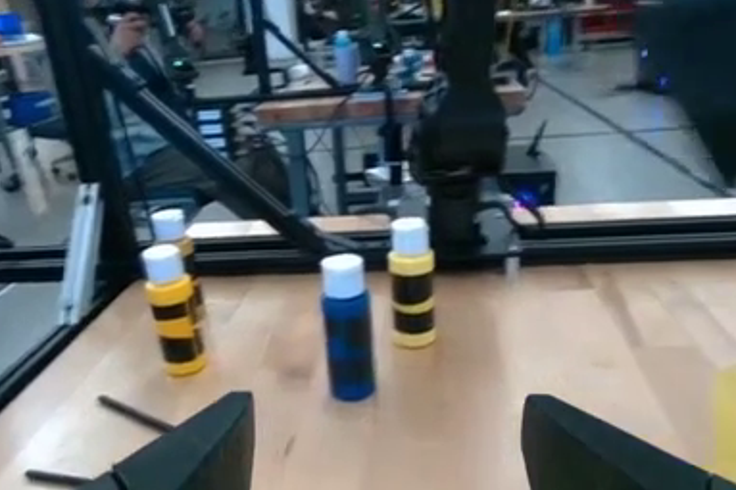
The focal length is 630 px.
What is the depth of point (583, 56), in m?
5.917
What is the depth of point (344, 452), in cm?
39.0
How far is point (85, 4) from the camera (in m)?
0.576
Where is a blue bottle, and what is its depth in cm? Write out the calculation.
Pixel: (346, 298)
Edge pixels: (342, 254), (353, 400)
Apparent size = sqrt((353 - 342)**2 + (400 - 254)**2) = 146 px
Real size ~ 10.2 cm
Distance from the camera = focal length * real size / apparent size = 630 * 10.2 / 146 = 44.0 cm
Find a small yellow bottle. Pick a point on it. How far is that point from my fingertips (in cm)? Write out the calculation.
Where the fingertips would meet: pixel (397, 420), depth ~ 10.9 cm
Small yellow bottle: pixel (168, 287), depth ~ 46.5 cm
Ahead = object depth - fingertip depth = 46.5 - 10.9 = 35.6 cm
Right of the fingertips ~ -13.6 cm
Down from the fingertips ~ -3.8 cm
Straight-line distance = sqrt(ahead**2 + right**2 + down**2) = sqrt(35.6**2 + (-13.6)**2 + (-3.8)**2) = 38.3 cm
